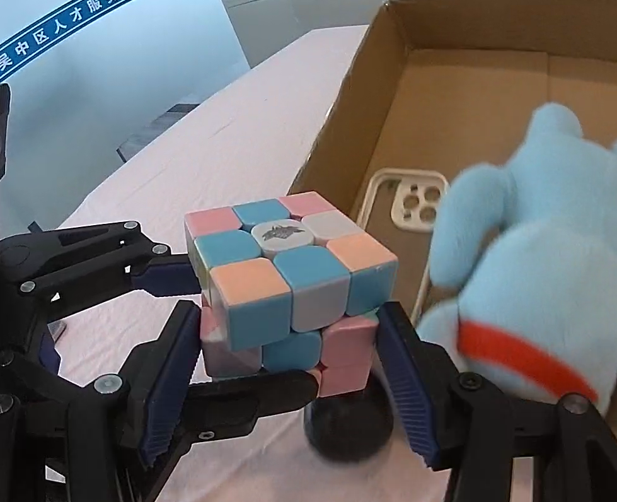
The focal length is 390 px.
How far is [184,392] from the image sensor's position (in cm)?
10.0

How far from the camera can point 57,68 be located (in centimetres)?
103.4

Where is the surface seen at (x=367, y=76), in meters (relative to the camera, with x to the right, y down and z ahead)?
(0.059, -0.168, 0.348)

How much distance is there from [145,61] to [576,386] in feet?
5.153

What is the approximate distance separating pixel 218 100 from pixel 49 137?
32.46 inches

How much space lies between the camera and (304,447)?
10.22 inches

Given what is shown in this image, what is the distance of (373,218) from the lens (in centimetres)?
34.4

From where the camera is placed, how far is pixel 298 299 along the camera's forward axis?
0.107 meters

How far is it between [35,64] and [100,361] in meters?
1.181

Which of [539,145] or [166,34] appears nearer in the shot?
[539,145]

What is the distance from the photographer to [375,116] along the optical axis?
370mm

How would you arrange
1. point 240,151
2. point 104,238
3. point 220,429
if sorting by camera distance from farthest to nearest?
point 240,151, point 104,238, point 220,429

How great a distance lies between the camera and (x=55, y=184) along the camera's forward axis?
123.0cm

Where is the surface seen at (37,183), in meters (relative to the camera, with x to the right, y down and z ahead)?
(-1.013, -0.221, 1.175)

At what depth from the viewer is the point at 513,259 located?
18.7cm

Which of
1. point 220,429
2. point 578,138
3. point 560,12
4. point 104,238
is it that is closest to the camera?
point 220,429

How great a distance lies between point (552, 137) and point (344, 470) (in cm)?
26.2

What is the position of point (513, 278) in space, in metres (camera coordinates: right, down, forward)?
(0.108, 0.017, 0.184)

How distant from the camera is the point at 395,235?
1.070ft

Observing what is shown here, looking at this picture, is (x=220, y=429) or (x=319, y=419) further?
(x=319, y=419)

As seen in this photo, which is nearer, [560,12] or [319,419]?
[319,419]

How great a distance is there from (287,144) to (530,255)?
438 millimetres

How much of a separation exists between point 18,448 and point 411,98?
1.372 feet
